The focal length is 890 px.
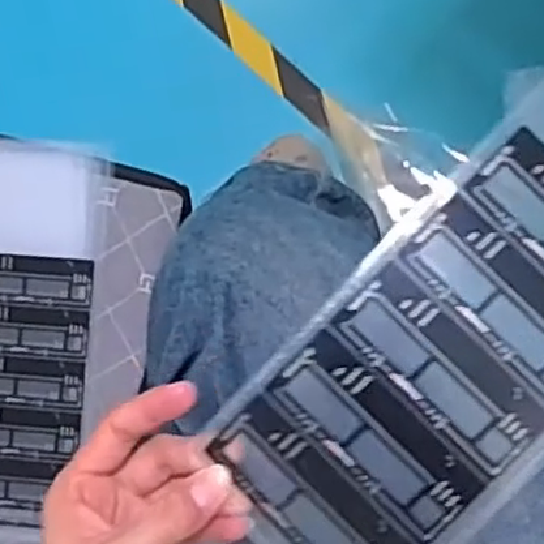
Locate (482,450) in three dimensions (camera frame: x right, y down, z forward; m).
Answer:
(0.080, 0.068, 0.338)

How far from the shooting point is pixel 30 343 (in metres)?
0.631

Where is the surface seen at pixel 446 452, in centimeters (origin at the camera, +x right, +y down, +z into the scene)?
(6.7, 6.9, 33.9)

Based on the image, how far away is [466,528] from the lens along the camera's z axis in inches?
13.42

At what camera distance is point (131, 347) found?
0.629 metres

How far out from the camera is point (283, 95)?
1093 millimetres

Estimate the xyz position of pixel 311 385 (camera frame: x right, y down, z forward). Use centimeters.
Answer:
(1.5, 4.4, 34.4)

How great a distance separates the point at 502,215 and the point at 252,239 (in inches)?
6.34

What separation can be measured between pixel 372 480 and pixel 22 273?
14.82 inches

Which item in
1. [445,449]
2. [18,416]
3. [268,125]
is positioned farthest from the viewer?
[268,125]

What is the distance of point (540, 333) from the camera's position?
342 mm

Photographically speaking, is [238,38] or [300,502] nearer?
[300,502]

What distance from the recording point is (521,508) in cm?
45.1

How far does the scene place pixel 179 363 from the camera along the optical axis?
489 millimetres

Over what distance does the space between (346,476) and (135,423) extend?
0.290 feet

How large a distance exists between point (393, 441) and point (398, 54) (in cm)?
79.8

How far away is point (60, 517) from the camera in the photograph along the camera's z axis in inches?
14.10

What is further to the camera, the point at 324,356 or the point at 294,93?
the point at 294,93

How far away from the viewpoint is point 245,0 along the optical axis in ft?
3.671

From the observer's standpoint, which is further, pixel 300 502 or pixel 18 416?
pixel 18 416

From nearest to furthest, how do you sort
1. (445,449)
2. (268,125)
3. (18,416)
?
(445,449), (18,416), (268,125)

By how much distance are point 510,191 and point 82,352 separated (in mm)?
372

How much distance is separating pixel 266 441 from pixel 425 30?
2.676 feet
